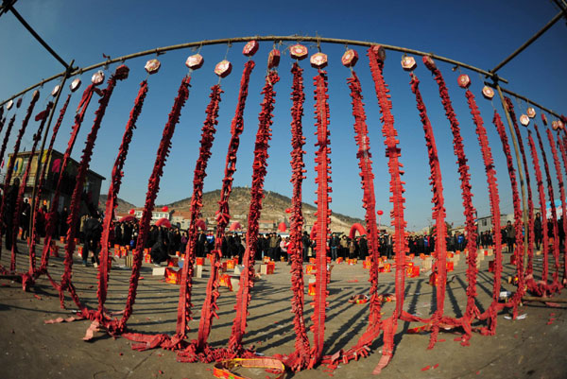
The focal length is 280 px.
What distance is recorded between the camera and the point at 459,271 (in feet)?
37.9

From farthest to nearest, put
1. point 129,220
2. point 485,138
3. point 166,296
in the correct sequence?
point 129,220
point 166,296
point 485,138

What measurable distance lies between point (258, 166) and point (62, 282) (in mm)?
3774

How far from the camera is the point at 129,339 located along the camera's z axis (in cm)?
377

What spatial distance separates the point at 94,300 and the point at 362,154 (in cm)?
567

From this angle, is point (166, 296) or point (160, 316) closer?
point (160, 316)

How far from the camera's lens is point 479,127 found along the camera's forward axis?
491 cm

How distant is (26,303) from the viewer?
14.4ft

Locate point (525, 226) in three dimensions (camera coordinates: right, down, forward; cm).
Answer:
(444, 68, 520)

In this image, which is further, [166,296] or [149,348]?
[166,296]

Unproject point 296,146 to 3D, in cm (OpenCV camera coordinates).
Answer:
(16, -56, 366)

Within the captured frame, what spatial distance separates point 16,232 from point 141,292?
114 inches

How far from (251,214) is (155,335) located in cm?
222

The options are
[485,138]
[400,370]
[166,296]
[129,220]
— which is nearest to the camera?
[400,370]

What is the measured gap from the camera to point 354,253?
27.1 metres

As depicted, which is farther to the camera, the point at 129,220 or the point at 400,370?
the point at 129,220

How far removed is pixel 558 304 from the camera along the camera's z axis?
4.90 meters

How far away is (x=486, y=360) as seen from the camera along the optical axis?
3.25m

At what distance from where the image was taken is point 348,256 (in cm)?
2609

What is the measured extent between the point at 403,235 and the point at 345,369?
5.53 ft

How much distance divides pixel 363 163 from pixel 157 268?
8.56 meters

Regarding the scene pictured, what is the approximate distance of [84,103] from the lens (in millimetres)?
5371

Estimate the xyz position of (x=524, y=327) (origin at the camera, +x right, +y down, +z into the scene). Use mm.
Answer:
(3478, 1995, 4105)
